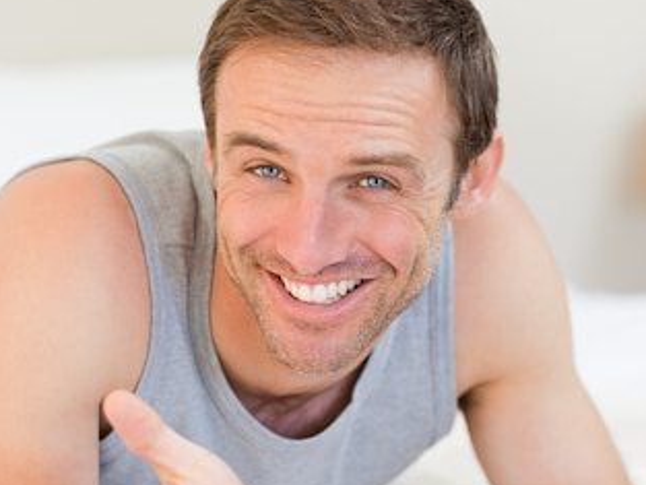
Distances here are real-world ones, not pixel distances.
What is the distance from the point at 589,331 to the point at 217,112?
1.22 m

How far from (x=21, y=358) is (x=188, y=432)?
0.57 ft

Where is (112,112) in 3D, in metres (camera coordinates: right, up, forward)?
(-0.35, 0.22, 2.87)

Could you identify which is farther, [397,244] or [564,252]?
[564,252]

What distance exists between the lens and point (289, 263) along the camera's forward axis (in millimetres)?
1147

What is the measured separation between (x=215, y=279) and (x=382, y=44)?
0.82ft

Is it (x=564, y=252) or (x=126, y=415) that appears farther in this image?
(x=564, y=252)

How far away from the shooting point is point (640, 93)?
12.0 ft

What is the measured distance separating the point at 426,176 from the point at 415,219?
0.03 metres

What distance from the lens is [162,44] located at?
324 centimetres

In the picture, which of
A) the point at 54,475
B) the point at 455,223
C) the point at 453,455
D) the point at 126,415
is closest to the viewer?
the point at 126,415

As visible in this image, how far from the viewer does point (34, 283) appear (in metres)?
1.21

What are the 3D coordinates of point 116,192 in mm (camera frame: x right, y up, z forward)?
(-155, 37, 1287)

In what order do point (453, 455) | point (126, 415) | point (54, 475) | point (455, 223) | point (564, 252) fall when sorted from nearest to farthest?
point (126, 415), point (54, 475), point (455, 223), point (453, 455), point (564, 252)

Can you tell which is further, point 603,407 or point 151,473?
point 603,407

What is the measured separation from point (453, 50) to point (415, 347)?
0.99 feet

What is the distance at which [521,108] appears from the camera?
348cm

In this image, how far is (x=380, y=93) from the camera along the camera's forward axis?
1145 millimetres

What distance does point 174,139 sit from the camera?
1.41 metres

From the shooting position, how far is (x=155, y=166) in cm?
134

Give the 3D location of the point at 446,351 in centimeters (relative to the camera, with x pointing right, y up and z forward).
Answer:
(10, -9, 142)

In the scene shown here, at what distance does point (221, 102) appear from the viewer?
3.91ft

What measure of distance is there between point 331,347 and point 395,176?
13 cm
